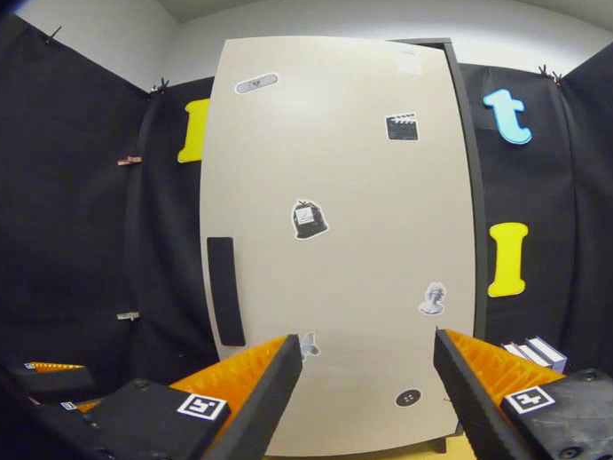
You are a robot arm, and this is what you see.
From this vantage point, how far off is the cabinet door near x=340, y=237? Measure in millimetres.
That's 345 millimetres.
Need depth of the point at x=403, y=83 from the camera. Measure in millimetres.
About 345 millimetres.
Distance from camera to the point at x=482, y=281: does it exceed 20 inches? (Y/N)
N.
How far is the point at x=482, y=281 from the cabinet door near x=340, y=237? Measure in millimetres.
About 208 millimetres apart.
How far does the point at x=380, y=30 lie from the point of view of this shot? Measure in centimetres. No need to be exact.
109 centimetres.
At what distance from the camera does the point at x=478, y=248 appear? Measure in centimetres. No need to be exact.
33 centimetres.
